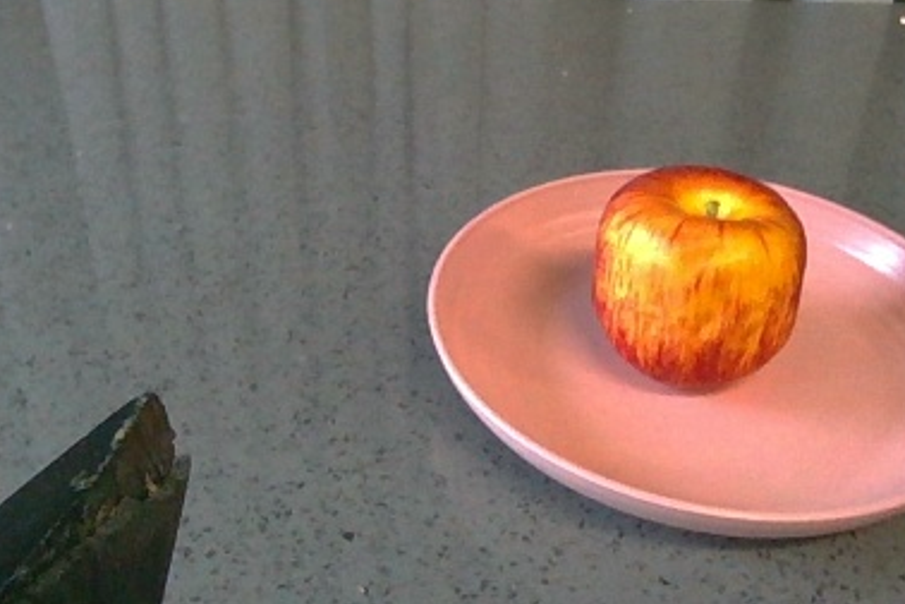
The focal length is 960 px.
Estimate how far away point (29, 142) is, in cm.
49.8
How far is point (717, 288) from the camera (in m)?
0.29
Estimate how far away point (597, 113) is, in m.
0.55
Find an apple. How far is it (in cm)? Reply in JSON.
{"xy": [702, 245], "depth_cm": 29.5}
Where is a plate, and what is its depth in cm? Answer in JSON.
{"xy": [851, 430], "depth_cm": 31.3}
